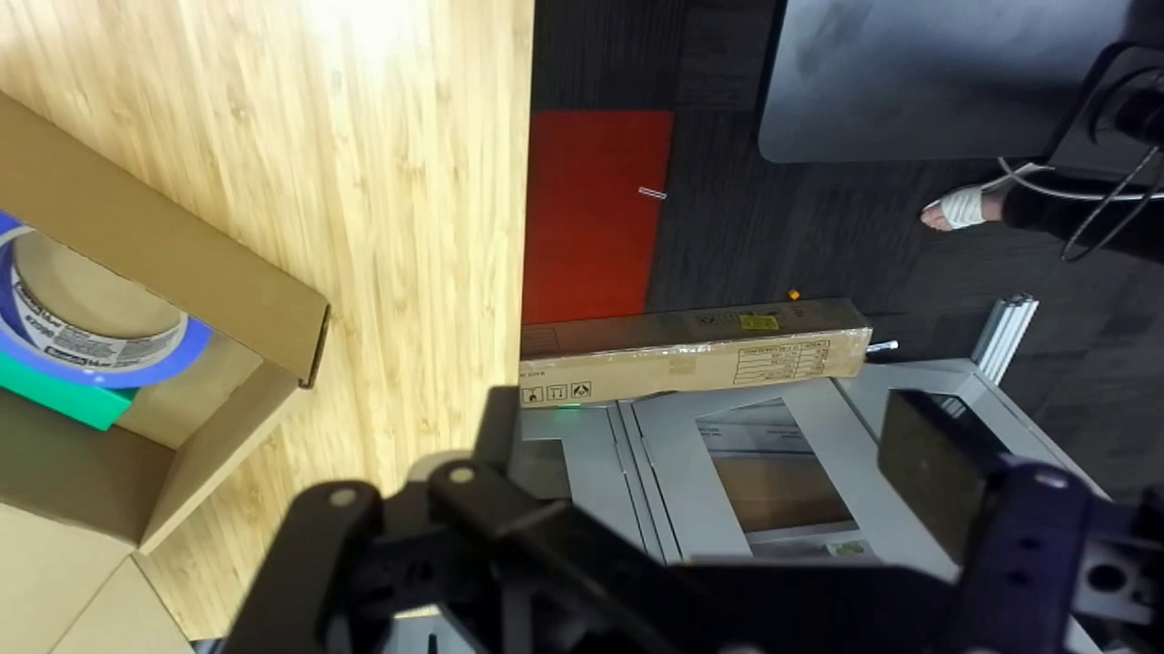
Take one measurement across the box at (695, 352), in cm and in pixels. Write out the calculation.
Real span ≈ 17.6 cm
Edge pixels: (691, 310), (699, 390)
Apparent span = √((699 - 691)² + (390 - 310)²) = 80 px
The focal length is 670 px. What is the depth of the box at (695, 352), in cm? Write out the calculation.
Distance = focal length × real span / apparent span = 670 × 17.6 / 80 = 147.4 cm
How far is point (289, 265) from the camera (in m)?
0.339
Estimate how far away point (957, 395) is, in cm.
162.7
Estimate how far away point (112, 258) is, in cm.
26.5
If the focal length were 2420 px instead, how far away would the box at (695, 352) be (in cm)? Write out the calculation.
Distance = focal length × real span / apparent span = 2420 × 17.6 / 80 = 532.4 cm
